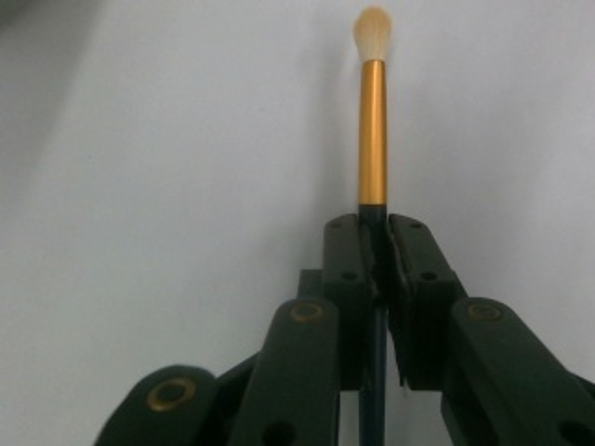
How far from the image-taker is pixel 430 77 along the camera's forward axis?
0.376 feet

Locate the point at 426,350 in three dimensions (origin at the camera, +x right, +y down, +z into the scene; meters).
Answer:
(0.025, 0.024, 0.074)

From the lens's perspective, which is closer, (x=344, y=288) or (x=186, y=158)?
(x=344, y=288)

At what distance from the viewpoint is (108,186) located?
0.11m

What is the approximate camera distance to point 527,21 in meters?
0.12

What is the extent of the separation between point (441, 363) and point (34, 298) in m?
0.10

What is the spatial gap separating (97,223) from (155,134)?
0.03 m

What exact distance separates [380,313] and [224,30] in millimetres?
86

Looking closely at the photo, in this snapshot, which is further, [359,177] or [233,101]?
[233,101]

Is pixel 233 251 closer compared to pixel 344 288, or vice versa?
pixel 344 288

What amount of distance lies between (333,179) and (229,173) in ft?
0.09

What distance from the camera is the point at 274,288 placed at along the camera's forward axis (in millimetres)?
113

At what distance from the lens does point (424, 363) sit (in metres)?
0.08

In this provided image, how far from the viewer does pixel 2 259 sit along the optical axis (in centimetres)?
11.1

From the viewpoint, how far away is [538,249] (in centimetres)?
11.5

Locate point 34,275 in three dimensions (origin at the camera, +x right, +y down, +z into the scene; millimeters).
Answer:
(-68, 14, 111)

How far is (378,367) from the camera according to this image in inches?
3.47
